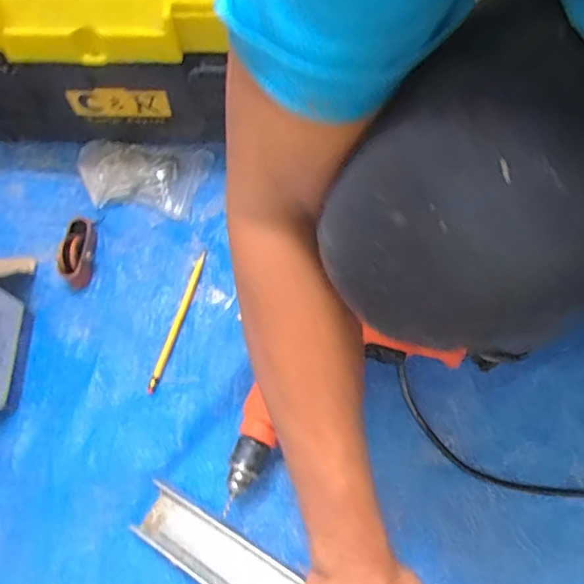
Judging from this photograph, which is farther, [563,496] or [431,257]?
[563,496]

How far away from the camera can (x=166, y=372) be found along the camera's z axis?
1.772 feet

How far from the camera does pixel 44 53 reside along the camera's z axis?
48.4cm

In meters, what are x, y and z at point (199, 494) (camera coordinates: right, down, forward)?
(-0.090, 0.197, 0.501)

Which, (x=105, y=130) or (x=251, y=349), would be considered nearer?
(x=251, y=349)

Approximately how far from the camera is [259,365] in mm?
333

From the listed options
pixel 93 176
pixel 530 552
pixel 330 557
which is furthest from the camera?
pixel 93 176

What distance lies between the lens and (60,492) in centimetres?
49.1

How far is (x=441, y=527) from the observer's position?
496 millimetres

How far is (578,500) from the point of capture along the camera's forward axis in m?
0.50

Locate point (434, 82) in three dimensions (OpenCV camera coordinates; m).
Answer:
(0.064, -0.094, 0.232)

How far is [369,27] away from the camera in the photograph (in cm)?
20.3

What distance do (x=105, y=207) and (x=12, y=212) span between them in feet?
0.36

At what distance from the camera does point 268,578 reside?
0.45m

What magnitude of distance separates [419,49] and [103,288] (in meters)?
0.46

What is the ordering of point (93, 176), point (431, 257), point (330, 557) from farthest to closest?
1. point (93, 176)
2. point (330, 557)
3. point (431, 257)

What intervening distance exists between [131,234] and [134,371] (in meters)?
0.16

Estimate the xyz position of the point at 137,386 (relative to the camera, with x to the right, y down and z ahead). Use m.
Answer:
(-0.160, 0.098, 0.535)

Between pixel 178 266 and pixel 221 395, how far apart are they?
0.512 ft

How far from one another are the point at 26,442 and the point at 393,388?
0.37 metres

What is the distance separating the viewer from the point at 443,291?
0.677 ft

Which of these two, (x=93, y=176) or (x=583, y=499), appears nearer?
(x=583, y=499)

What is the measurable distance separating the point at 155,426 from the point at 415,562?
0.28 metres
